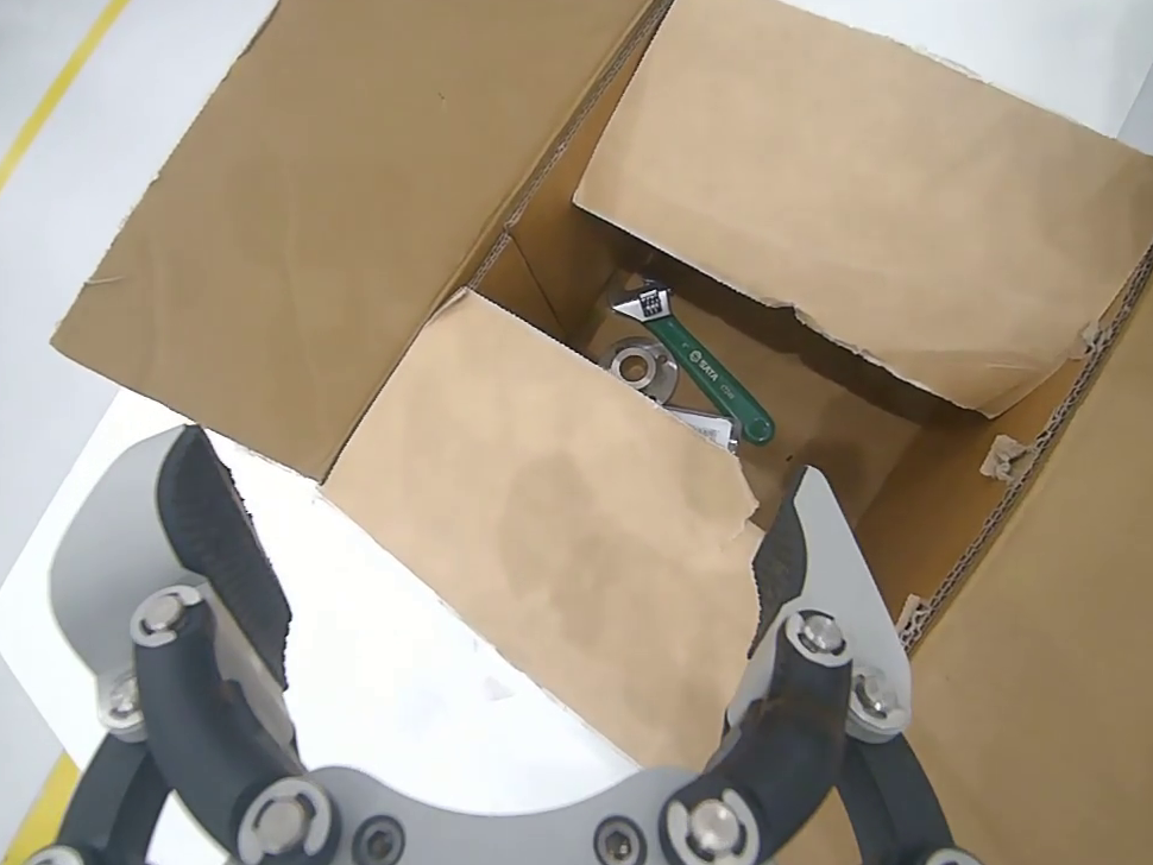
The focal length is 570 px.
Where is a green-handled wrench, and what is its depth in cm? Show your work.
Position in the image: (650, 302)
Edge pixels: (632, 290), (774, 431)
Span in the image = √((774 − 632)² + (431 − 290)²) = 200 px
True span ≈ 13.5 cm
Depth = focal length × true span / span in the image = 570 × 13.5 / 200 = 38.5 cm
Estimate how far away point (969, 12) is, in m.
0.370
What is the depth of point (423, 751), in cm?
38.3
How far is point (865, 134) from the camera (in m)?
0.234
